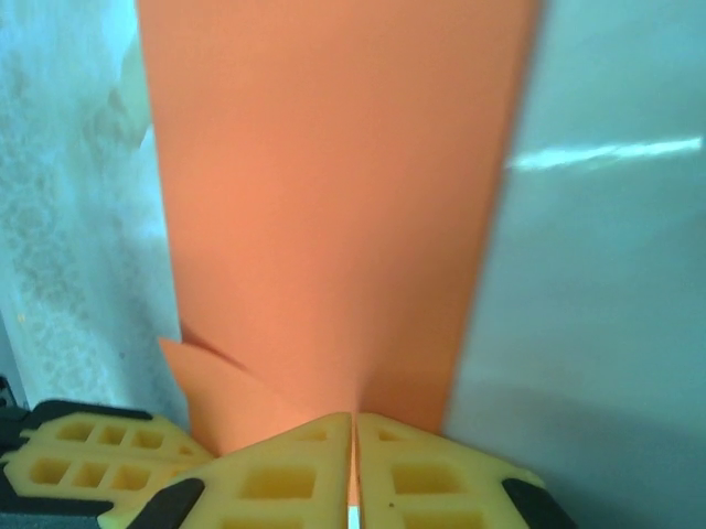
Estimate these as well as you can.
I want to know how far the surface at (110, 29) is from the camera.
13.2 cm
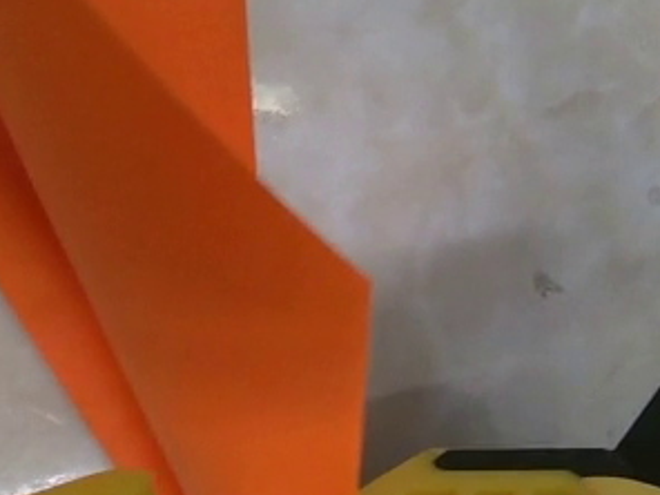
I want to know how far the surface at (620, 34) is from the camera.
23.2 cm
